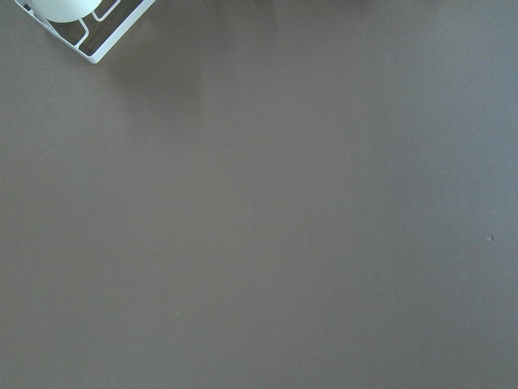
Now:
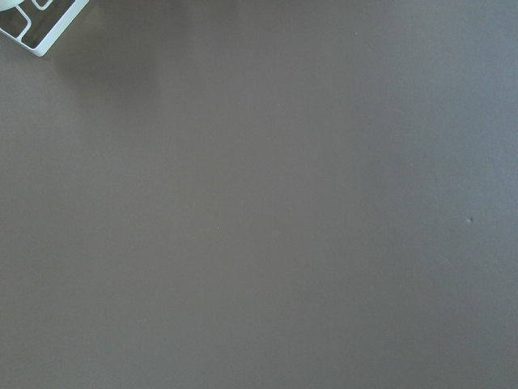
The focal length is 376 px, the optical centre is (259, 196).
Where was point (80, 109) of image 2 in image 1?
[128, 113]
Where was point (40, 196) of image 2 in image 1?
[87, 191]
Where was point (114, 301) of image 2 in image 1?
[150, 293]
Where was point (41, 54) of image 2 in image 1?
[96, 61]
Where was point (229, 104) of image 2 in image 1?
[266, 116]
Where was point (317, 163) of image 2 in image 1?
[346, 175]
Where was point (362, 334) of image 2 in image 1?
[381, 340]
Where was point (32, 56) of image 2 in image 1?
[88, 63]
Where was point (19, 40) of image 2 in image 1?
[76, 47]
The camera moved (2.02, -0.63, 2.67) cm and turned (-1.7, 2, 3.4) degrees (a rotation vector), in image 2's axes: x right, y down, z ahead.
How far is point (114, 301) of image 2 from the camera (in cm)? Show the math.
Match in image 1: (150, 293)
Lens distortion: small
With the camera's turn undone = (150, 293) rotated by (1.7, -2, -3.4) degrees = (142, 289)
Disparity in x = 142 - 114 = 28 px
Pixels from centre = 142 - 259 = -117 px
Depth = (focal length × move right - pixels from centre × move ahead) / disparity = (376 × 2.02 - (-117) × 2.67) / 28 = (759.52 - (-312.39)) / 28 = 1071.91 / 28 = 38.3 cm
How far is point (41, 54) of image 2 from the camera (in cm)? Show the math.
Match in image 1: (96, 61)
Lens distortion: small
With the camera's turn undone = (96, 61) rotated by (1.7, -2, -3.4) degrees = (70, 57)
Disparity in x = 70 - 41 = 29 px
Pixels from centre = 70 - 259 = -189 px
Depth = (focal length × move right - pixels from centre × move ahead) / disparity = (376 × 2.02 - (-189) × 2.67) / 29 = (759.52 - (-504.63)) / 29 = 1264.15 / 29 = 43.6 cm
